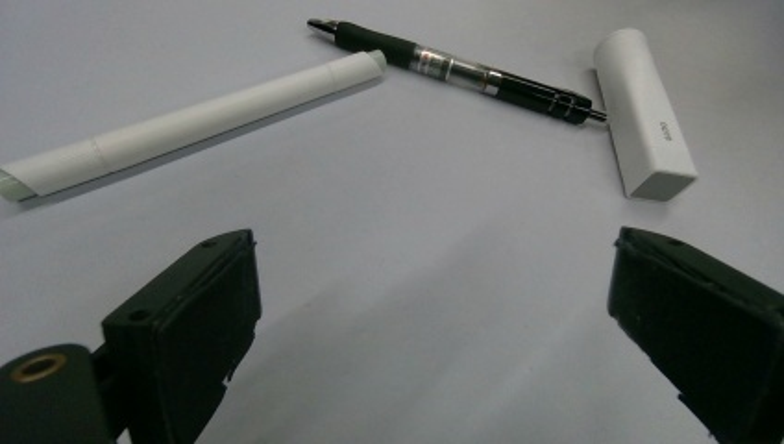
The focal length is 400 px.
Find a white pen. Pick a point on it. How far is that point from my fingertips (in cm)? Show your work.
Where the fingertips would meet: pixel (426, 248), depth ≈ 11.4 cm
White pen: pixel (195, 121), depth ≈ 14.9 cm
Ahead = object depth − fingertip depth = 14.9 − 11.4 = 3.5 cm
Right of the fingertips ≈ -8.3 cm
Down from the fingertips ≈ -4.5 cm
Straight-line distance = √(ahead² + right² + down²) = √(3.5² + (-8.3)² + (-4.5)²) = 10.1 cm
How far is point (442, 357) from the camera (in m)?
0.12
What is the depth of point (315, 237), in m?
0.14
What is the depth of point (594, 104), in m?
0.20
